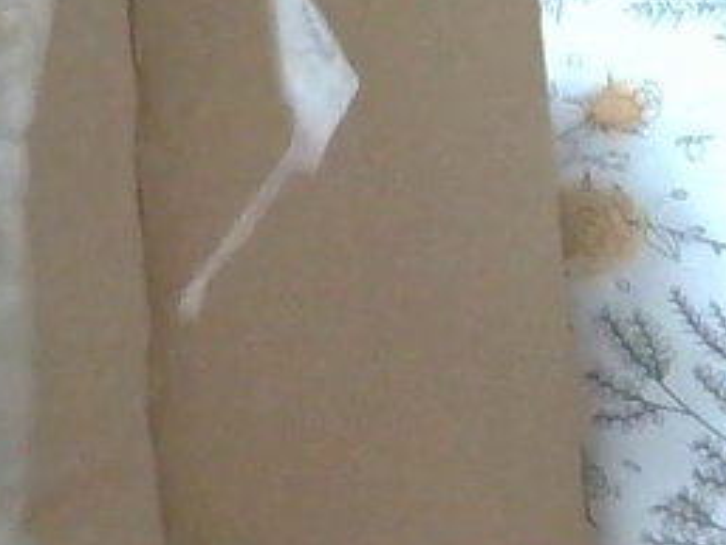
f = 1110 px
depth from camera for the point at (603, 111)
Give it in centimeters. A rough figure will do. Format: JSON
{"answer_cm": 34}

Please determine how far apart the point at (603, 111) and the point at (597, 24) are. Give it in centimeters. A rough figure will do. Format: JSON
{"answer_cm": 3}

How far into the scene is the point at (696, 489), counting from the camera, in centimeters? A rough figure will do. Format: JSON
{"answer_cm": 31}

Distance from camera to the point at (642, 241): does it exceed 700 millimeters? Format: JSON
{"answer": false}

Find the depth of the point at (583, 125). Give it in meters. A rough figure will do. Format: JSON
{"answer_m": 0.35}

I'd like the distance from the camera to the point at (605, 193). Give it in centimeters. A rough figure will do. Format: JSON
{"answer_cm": 34}

